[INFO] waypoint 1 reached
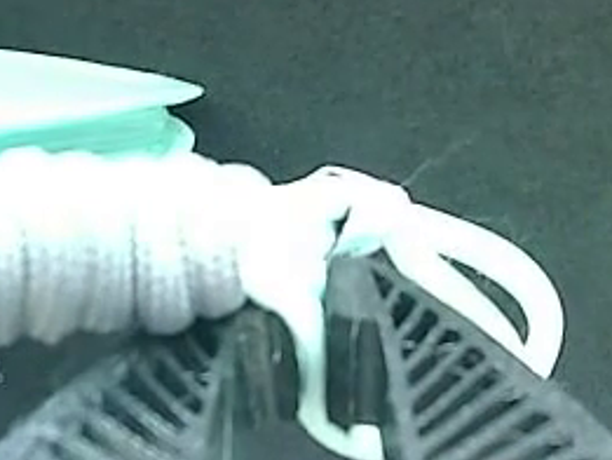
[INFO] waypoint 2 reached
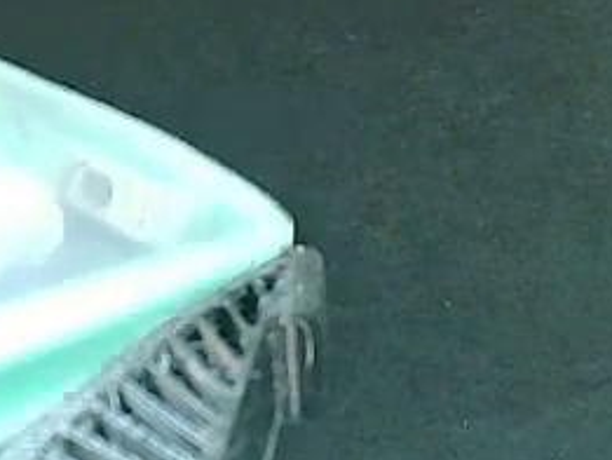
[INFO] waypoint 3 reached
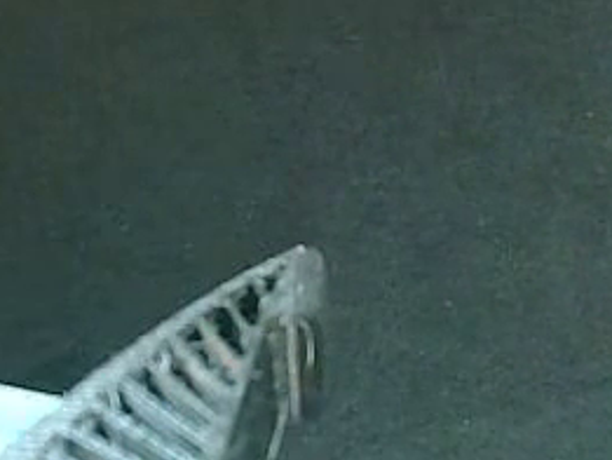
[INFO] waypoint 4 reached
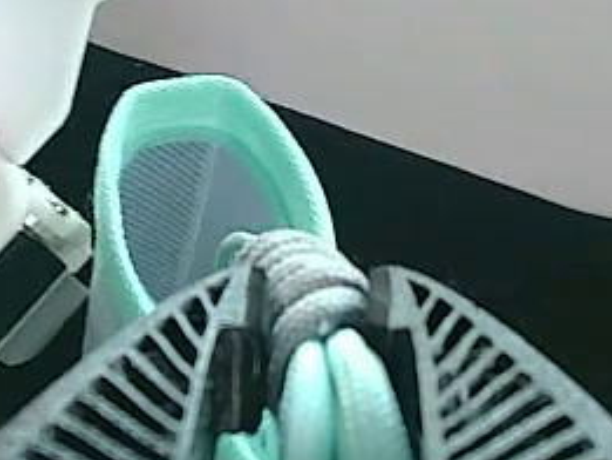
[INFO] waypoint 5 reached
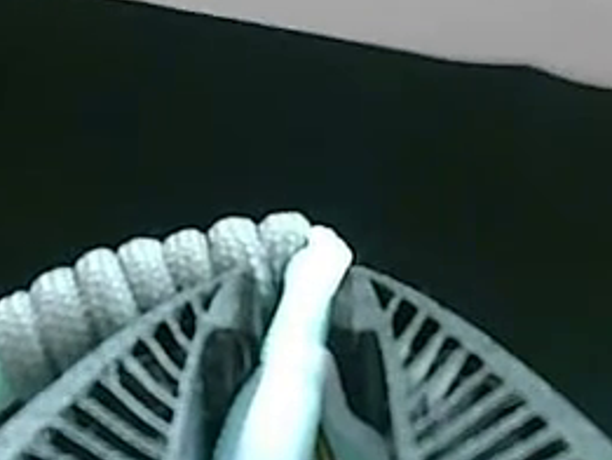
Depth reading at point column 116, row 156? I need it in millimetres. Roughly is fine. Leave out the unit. 436
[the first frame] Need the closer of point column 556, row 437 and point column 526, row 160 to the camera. point column 556, row 437
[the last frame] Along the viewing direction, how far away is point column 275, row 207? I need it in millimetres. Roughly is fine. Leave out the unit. 425
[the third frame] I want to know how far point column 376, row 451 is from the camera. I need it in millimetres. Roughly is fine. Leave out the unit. 284
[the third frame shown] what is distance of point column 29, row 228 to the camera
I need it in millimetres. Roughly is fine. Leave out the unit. 331
